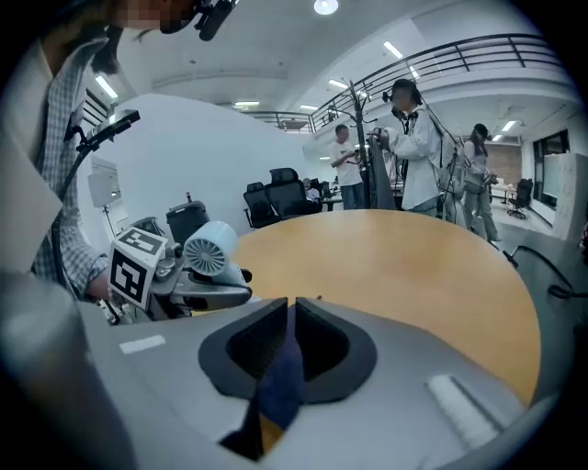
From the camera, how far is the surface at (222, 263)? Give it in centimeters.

14.7cm.

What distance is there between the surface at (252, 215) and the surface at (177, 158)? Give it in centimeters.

159.1cm.

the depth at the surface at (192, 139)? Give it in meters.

1.727m.

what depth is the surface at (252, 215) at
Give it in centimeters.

238.4cm.

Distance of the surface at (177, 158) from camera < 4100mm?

Yes.

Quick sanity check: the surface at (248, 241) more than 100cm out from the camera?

No.

